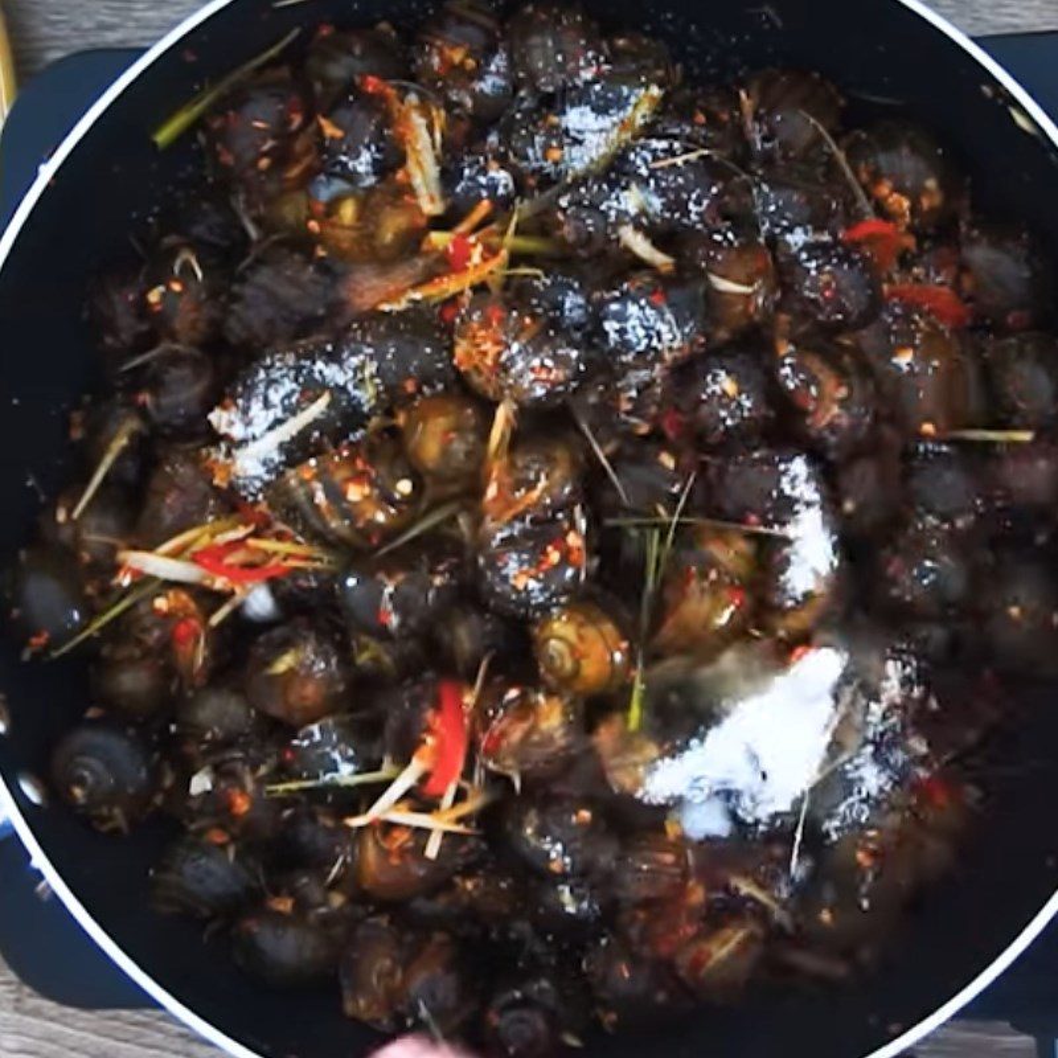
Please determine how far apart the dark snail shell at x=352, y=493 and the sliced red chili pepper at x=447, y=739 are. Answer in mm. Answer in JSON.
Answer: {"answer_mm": 65}
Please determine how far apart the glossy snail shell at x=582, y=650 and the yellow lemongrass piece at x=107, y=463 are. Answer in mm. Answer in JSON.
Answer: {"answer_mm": 134}
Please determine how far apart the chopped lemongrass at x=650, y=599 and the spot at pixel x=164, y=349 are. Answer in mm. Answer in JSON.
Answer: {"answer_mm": 140}
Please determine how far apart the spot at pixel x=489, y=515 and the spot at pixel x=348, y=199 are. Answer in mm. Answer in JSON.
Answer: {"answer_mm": 94}
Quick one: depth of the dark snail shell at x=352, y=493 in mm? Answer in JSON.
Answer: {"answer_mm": 721}
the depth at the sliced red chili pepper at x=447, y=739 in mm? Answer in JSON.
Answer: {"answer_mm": 718}
